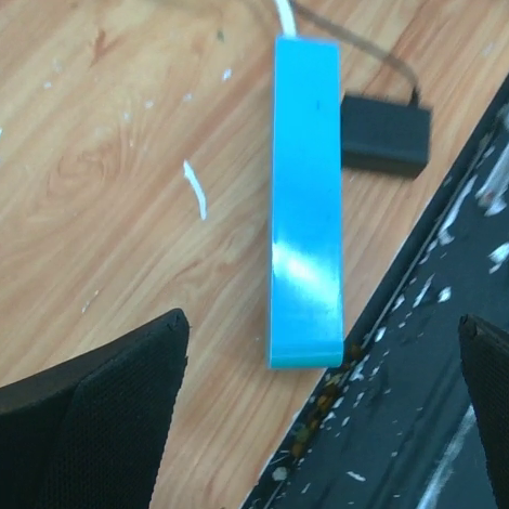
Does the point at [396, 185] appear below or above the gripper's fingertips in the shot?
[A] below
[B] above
B
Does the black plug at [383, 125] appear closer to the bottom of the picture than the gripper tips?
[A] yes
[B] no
B
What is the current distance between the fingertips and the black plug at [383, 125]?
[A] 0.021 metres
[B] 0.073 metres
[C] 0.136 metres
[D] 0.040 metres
C
